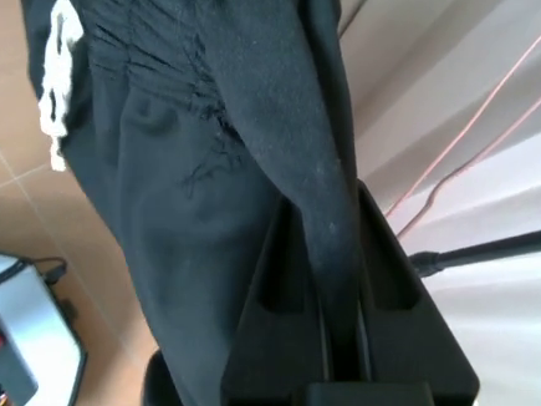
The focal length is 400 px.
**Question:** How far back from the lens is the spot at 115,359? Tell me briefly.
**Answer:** Around 111.1 cm.

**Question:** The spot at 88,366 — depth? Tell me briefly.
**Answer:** It's about 108.6 cm away.

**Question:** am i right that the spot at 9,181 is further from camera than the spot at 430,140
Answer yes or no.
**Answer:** Yes.

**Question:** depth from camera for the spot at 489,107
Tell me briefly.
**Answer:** Somewhere near 74.9 cm.

